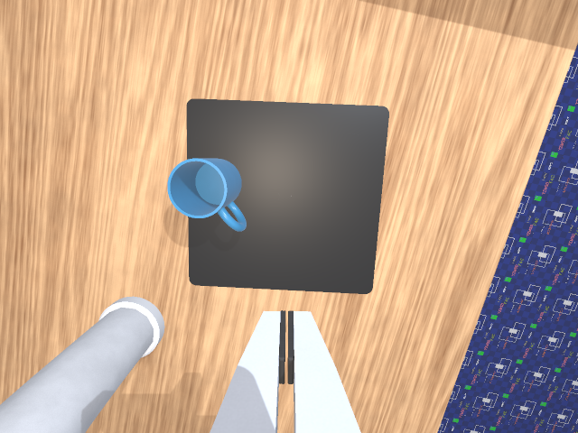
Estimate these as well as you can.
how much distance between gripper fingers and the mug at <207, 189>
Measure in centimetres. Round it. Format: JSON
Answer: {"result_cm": 34}
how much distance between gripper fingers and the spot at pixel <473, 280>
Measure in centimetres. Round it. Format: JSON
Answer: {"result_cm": 42}
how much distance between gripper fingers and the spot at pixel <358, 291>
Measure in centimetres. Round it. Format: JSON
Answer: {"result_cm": 35}
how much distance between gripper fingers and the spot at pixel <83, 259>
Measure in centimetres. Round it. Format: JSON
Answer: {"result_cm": 45}
